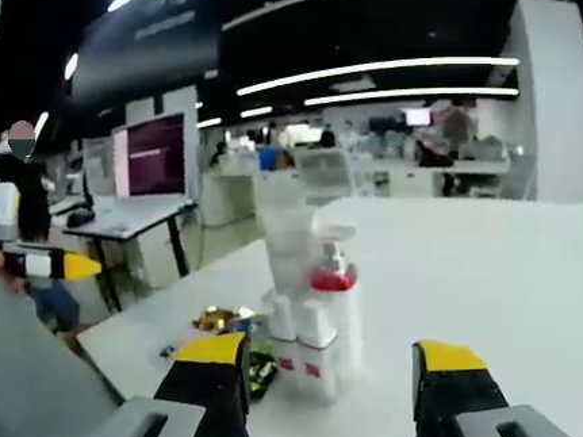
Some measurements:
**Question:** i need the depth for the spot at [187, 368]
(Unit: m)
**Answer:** 0.081 m.

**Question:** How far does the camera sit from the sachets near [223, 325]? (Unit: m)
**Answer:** 0.405 m.

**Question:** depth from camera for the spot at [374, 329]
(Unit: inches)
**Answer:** 14.0 in.

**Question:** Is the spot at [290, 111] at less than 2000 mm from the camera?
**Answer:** No.

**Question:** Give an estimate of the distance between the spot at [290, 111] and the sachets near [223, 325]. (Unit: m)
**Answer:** 5.086 m.

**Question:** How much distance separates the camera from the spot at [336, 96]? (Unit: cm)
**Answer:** 479.5 cm.

